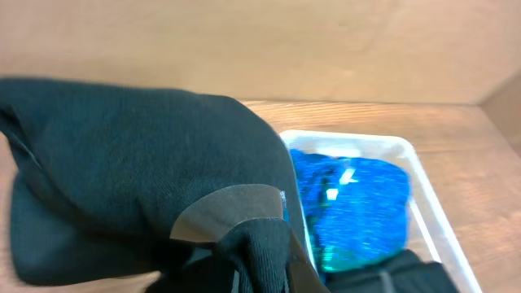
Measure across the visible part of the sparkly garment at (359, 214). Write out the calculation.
Real size ≈ 16.2 cm
Edges: (347, 158), (371, 263)
Size in pixels = sqrt((371 - 347)^2 + (263 - 158)^2) = 108 px
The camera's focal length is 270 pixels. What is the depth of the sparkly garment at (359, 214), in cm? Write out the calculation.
Depth = focal length * real size / size in pixels = 270 * 16.2 / 108 = 40.5 cm
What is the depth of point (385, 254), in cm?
41.2
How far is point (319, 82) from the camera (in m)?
0.637
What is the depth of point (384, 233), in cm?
41.1
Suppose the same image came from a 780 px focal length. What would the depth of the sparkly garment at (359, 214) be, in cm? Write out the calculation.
Depth = focal length * real size / size in pixels = 780 * 16.2 / 108 = 117.0 cm
